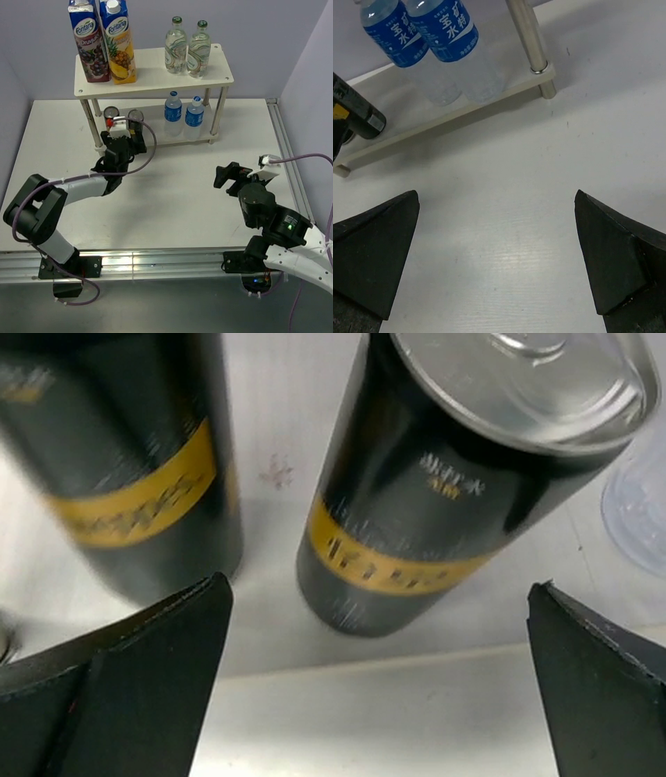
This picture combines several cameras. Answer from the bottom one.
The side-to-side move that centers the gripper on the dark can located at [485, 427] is 2.0 cm to the right.
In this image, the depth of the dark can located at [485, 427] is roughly 9.1 cm.
